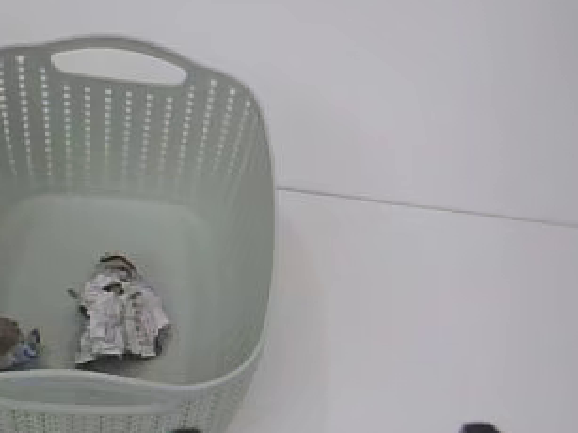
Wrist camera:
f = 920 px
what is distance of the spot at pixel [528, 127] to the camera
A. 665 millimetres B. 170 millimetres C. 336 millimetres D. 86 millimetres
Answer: A
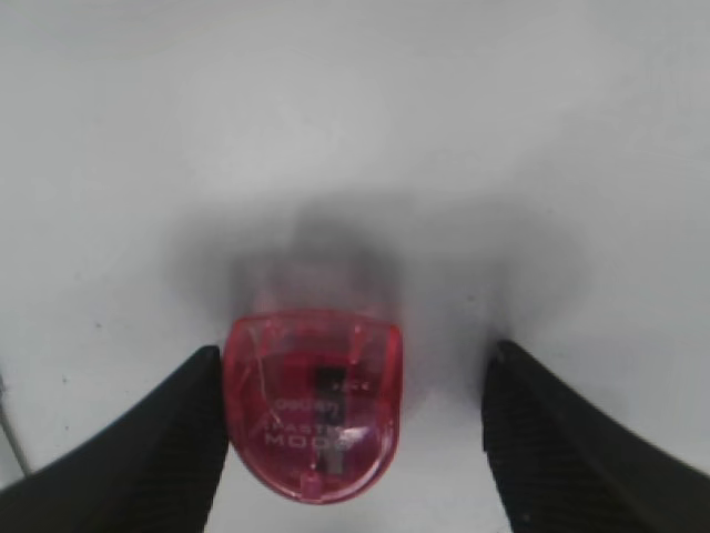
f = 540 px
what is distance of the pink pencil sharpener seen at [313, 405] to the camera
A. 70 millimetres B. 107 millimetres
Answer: B
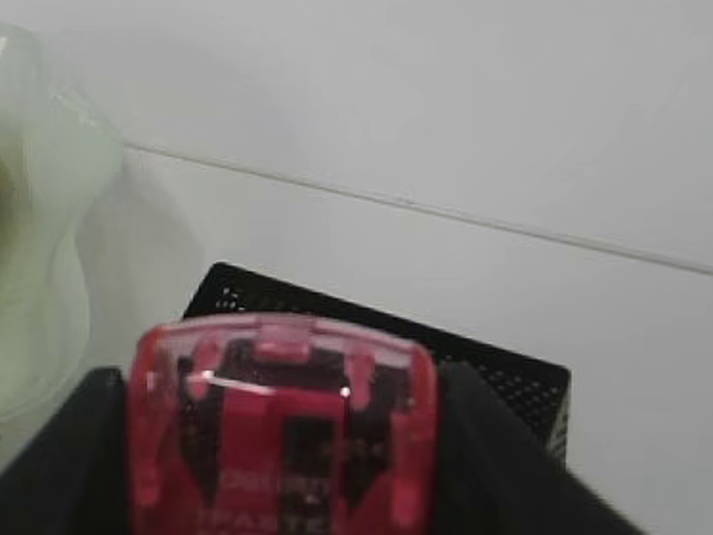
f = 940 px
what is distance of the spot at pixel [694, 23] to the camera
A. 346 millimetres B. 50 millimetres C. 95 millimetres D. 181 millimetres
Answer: A
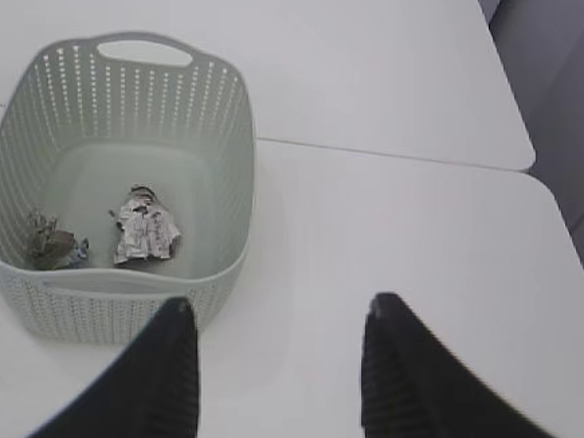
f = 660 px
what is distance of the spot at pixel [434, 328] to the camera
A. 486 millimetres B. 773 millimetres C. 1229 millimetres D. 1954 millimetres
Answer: A
